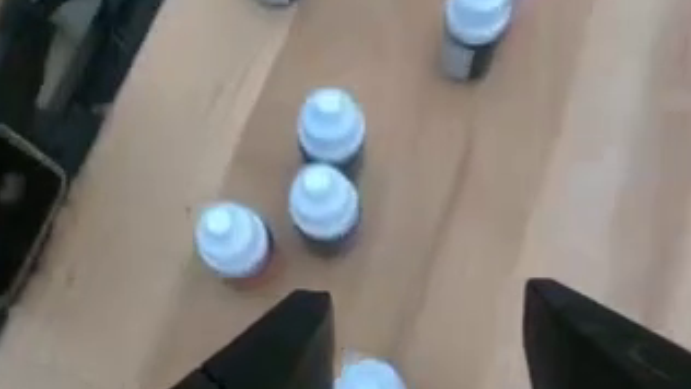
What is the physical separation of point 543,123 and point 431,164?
0.04 metres

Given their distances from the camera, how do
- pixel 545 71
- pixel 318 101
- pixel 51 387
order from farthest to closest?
pixel 545 71, pixel 51 387, pixel 318 101

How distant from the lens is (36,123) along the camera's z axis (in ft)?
0.75

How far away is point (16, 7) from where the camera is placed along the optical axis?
0.20 m

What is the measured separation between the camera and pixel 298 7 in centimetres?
23.9

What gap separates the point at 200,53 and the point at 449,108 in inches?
3.29

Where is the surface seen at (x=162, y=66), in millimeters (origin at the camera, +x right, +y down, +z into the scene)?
(-60, -42, 235)

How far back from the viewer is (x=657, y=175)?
21.8 cm

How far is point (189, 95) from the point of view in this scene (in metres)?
0.23

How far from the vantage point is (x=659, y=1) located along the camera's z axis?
23.6 cm

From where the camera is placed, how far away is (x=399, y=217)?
0.22m

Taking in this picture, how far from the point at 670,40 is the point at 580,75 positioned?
33 millimetres

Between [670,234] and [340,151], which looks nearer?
[340,151]

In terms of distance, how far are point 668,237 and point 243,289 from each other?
5.05 inches

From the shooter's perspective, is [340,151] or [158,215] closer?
[340,151]

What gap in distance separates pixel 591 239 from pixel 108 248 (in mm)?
146

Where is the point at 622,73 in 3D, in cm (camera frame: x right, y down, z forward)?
(9.0, -3.9, 22.9)

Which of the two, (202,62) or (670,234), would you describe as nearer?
(670,234)

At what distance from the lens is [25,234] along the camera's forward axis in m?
0.20

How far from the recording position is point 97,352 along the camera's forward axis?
0.684 ft

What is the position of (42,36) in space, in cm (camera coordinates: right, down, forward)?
(-8.9, -4.7, 21.0)

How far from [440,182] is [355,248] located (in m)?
0.03

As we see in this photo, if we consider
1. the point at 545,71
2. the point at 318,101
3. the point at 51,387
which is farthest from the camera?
the point at 545,71
